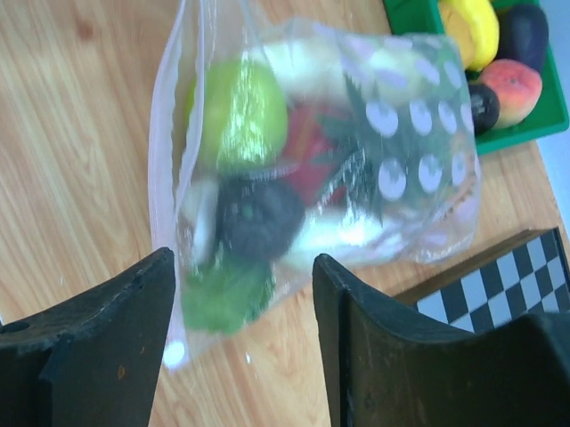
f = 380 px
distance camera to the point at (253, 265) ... 9.4 inches.
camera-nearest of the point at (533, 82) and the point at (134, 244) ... The point at (134, 244).
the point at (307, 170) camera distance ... 9.5 inches.
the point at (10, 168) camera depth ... 9.0 inches.
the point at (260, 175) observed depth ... 9.2 inches.
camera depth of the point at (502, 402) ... 1.6 inches.
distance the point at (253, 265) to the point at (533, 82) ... 16.6 inches.
